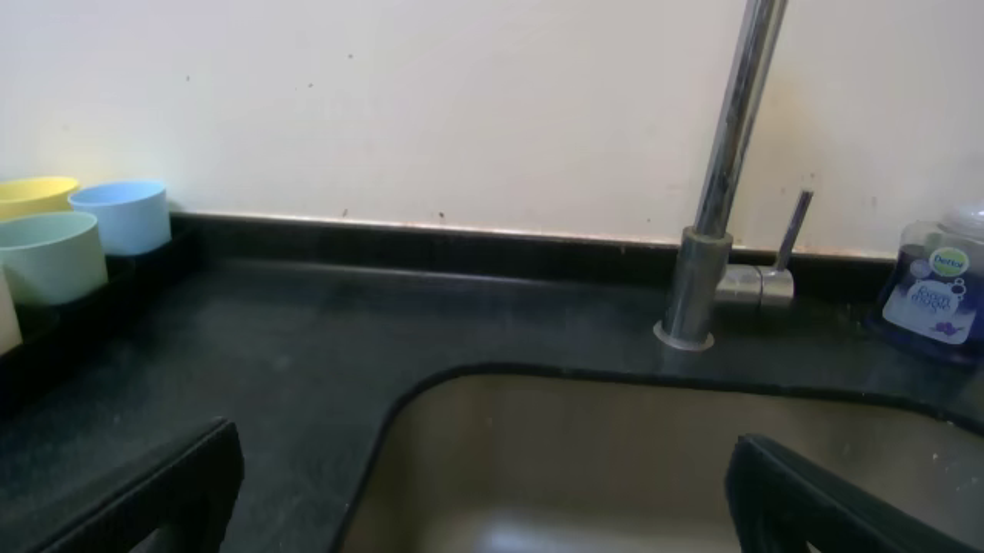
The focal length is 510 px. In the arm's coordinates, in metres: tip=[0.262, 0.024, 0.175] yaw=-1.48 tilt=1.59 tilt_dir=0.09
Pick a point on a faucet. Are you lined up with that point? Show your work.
Faucet: pixel (712, 281)
Spot straight below the gripper: below the image
Error right in the image: about 0.174 m
Error up in the image: about 0.282 m
Image right, in the arm's axes = (cos(yaw), sin(yaw)) = (cos(-1.48), sin(-1.48)) = (0.091, -0.996)
Image up, in the arm's axes = (-sin(yaw), cos(yaw)) = (0.996, 0.091)
Move = error right * image right + error up * image up = 0.174 * (0.091, -0.996) + 0.282 * (0.996, 0.091) = (0.297, -0.148) m
New position = tip + move = (0.262, 0.024) + (0.297, -0.148) = (0.559, -0.124) m
Length of the move = sqrt(0.297^2 + (-0.148)^2) = 0.332 m
Lined up (within 0.02 m)? 0.332 >= 0.02, so no
